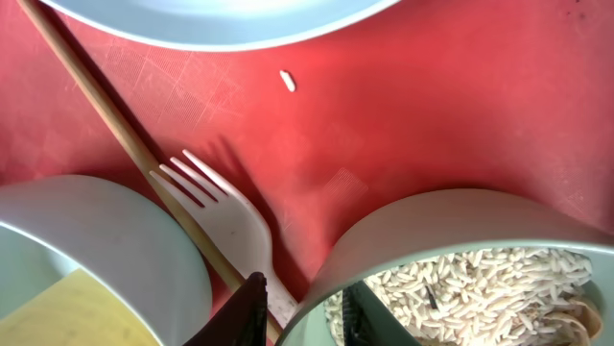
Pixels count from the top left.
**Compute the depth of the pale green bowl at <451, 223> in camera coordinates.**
Roughly 3.2 in from the viewpoint.

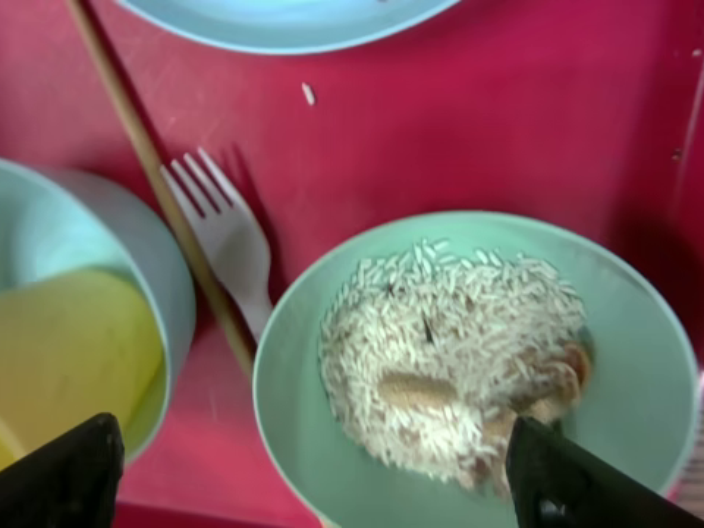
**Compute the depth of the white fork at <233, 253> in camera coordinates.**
Roughly 6.9 in from the viewpoint.

